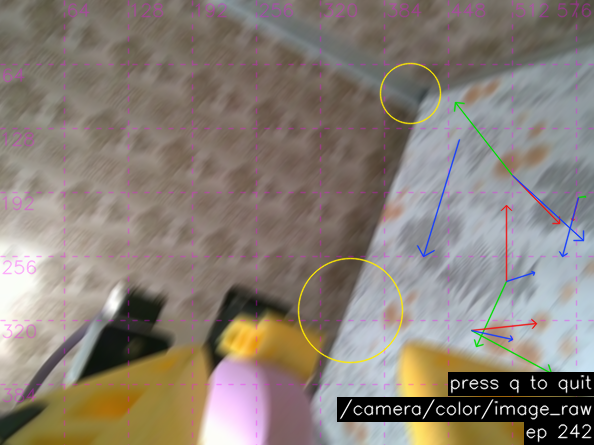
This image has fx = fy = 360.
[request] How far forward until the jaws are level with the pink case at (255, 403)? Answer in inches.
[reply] approximately 0.9 inches
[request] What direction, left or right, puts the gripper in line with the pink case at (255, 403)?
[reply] left
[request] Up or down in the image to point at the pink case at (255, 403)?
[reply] down
